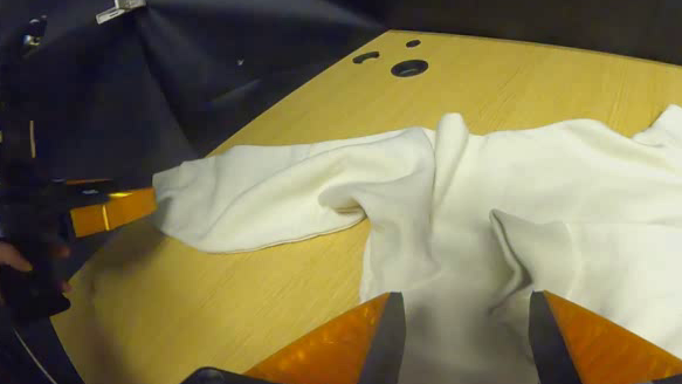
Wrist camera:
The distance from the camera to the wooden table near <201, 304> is 0.320 metres.
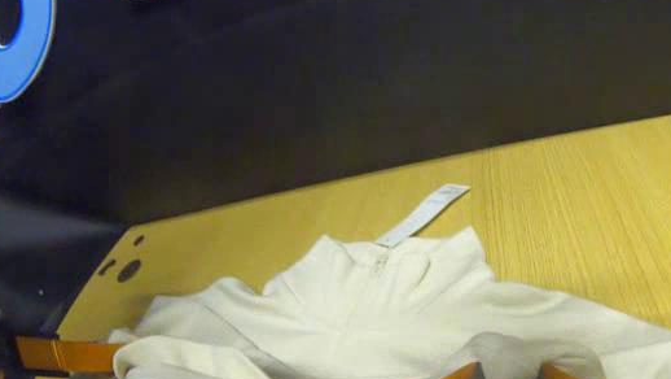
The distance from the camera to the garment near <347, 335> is 0.317 metres.
